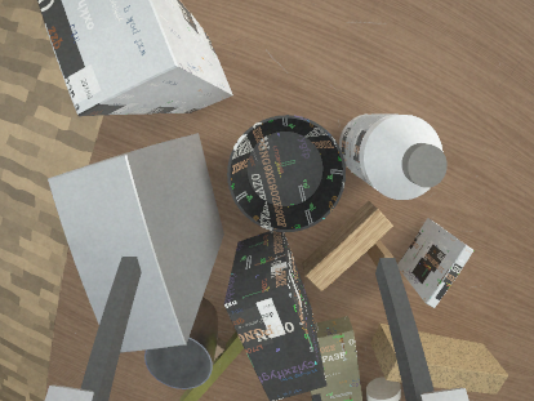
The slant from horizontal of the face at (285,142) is 0 degrees.
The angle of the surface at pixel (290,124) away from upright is 22 degrees.
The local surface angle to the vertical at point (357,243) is 90 degrees.
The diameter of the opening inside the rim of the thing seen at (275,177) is 107 mm.
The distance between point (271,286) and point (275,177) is 150 mm.
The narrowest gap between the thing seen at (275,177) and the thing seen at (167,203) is 23 mm.
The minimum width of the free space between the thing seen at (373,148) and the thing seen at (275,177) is 4 mm.
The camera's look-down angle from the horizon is 77 degrees.
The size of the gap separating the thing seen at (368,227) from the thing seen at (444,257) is 48 mm.
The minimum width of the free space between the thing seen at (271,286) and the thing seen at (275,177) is 7 mm.
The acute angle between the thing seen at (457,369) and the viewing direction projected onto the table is 74 degrees.
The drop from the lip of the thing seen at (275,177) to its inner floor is 38 mm.
